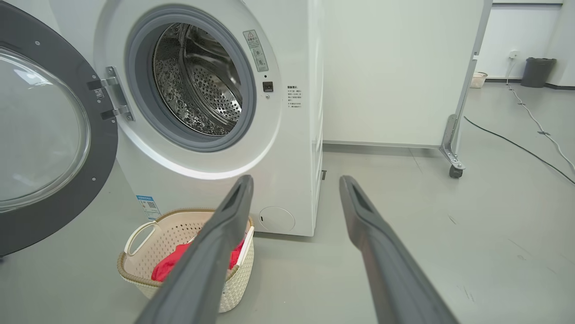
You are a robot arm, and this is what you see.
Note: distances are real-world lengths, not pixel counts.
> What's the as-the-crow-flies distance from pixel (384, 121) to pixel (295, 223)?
68.9cm
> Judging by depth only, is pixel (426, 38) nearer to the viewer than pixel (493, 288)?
No
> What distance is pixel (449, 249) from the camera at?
62.8cm
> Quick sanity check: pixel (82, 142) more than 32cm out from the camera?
Yes
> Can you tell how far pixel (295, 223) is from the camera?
63.9cm
